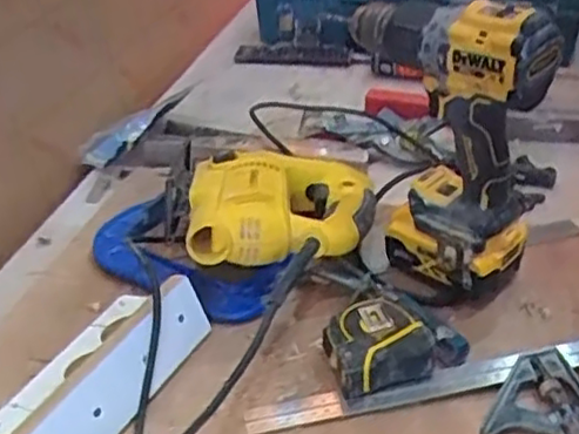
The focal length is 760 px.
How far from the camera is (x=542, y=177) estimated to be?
885 mm

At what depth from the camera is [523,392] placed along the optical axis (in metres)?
0.62

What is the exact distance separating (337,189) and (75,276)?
0.28 m

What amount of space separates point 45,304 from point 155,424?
193 mm

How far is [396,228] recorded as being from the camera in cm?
73.5

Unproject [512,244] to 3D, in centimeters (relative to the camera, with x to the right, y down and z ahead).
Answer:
(20.0, 2.5, 68.7)

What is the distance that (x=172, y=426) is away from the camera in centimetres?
61.0

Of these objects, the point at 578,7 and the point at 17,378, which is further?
the point at 578,7

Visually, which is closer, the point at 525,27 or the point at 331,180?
the point at 525,27

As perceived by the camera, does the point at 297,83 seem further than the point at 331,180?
Yes

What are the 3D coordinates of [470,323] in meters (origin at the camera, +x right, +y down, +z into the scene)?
(0.162, 0.095, 0.688)

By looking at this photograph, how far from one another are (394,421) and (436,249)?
0.581 feet

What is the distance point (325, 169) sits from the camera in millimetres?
809

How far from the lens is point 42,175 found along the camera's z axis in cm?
96.6

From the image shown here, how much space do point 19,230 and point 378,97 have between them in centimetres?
51.8

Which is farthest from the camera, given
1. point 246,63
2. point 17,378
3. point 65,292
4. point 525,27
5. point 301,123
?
point 246,63

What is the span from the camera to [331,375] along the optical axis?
0.65m

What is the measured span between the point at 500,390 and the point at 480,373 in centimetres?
2.6

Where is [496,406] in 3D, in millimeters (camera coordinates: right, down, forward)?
(163, 150, 605)

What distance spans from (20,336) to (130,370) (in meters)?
0.14

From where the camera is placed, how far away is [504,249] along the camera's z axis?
682 millimetres

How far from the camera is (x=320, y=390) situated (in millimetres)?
633

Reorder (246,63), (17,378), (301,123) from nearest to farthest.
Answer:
(17,378) < (301,123) < (246,63)
